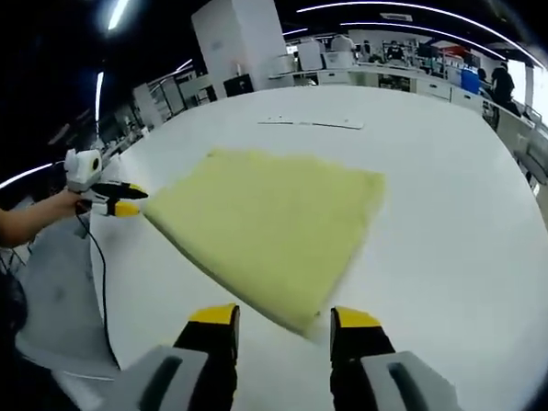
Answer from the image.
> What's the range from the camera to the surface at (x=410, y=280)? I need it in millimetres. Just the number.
129
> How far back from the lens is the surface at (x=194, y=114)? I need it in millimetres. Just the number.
1156
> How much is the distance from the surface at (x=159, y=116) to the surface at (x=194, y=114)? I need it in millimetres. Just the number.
5605
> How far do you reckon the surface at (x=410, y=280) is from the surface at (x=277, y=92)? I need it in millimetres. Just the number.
1072
